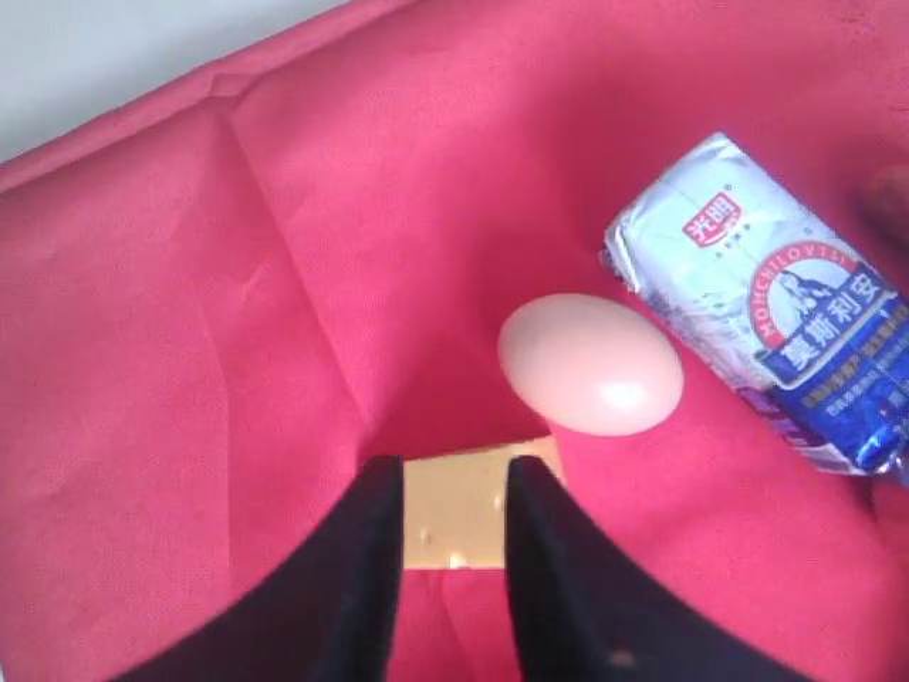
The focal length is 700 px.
1. lateral offset of the egg from the gripper fingers? (Unit: inches)
1.6 inches right
2. How far must the end effector move forward until its tips are level with the cheese? (Unit: inches)
3.0 inches
3. What's the approach distance from the fingertips to the egg? (Unit: inches)
3.6 inches
